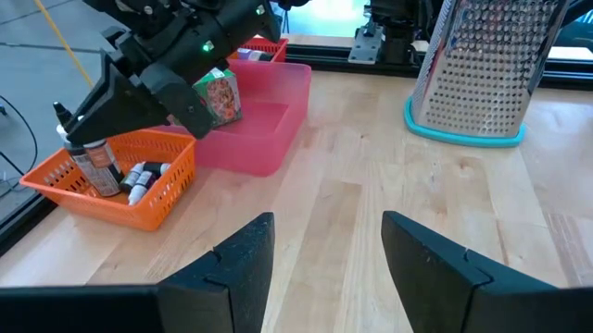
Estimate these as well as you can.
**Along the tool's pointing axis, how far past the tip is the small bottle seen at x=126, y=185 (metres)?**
0.224 m ahead.

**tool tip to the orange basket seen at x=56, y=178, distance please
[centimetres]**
I estimate 36.7 cm.

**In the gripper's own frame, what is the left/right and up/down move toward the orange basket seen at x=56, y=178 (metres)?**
Move the gripper 0.287 m to the left and 0.071 m down.

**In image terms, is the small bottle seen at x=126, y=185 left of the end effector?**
yep

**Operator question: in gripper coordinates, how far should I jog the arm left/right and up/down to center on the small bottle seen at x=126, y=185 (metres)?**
Aligning the claw with the small bottle seen at x=126, y=185 in the tool frame takes 0.213 m to the left and 0.081 m down.

